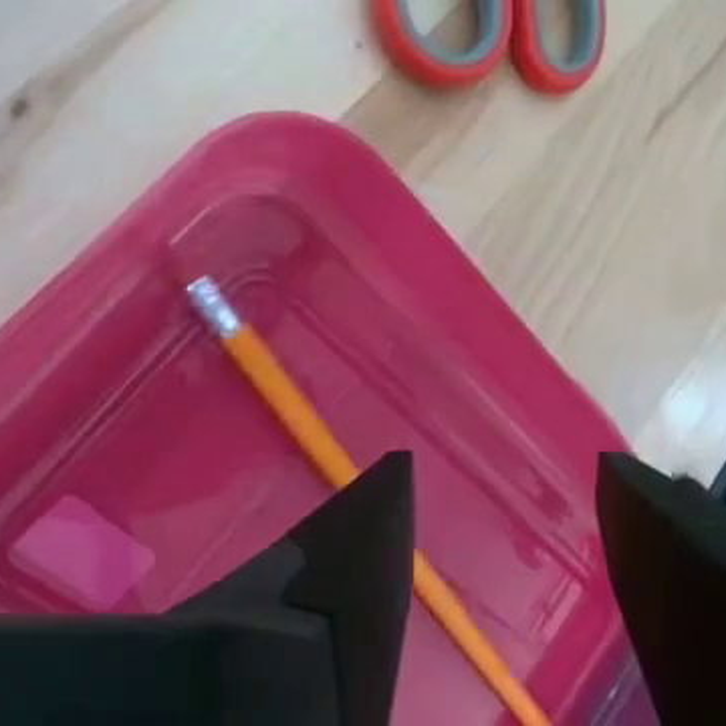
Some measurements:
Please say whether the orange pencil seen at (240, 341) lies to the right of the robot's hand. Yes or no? No
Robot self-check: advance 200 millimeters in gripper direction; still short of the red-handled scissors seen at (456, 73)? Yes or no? No
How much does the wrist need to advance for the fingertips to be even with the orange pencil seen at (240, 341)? About 5.2 centimeters
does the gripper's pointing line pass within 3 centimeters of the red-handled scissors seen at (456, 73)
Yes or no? No
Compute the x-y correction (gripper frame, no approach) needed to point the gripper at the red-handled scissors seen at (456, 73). 0.9 centimeters to the left and 7.0 centimeters up
